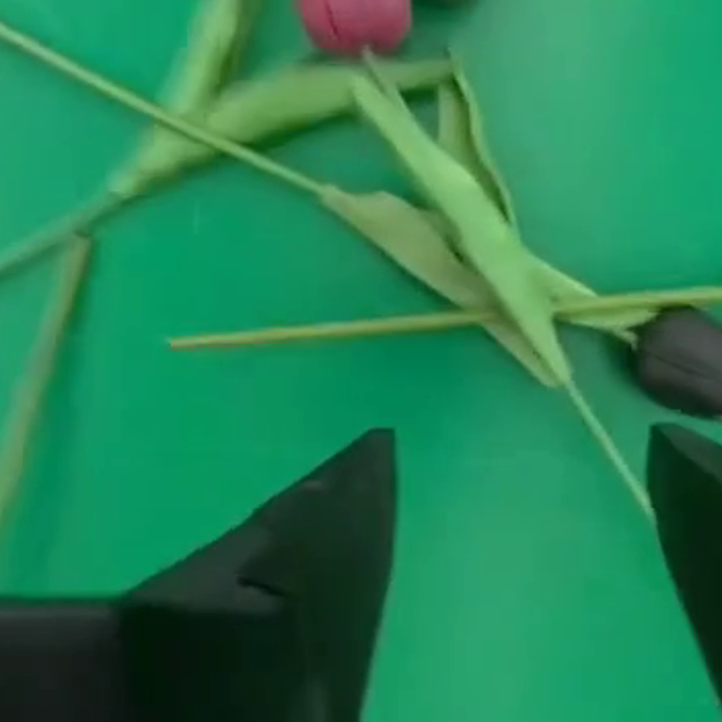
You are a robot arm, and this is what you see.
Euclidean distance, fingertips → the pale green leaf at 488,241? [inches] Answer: about 4.6 inches
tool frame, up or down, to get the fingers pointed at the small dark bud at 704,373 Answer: down
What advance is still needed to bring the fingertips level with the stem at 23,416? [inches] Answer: about 4.5 inches
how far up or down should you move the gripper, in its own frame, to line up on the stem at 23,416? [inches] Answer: 1.9 inches down
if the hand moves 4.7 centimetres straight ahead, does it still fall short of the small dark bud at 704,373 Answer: yep
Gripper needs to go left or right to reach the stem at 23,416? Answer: left
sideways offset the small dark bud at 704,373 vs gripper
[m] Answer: 0.071 metres right
